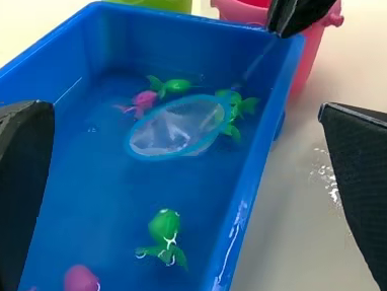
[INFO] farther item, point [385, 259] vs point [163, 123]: Point [163, 123].
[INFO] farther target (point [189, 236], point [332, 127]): Point [189, 236].
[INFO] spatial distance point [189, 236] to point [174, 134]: 10 centimetres.
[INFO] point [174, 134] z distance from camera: 32 centimetres.
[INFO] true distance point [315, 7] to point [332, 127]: 20 centimetres.
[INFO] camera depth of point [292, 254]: 25 centimetres.
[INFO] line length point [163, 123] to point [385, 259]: 26 centimetres.
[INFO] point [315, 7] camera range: 27 centimetres.
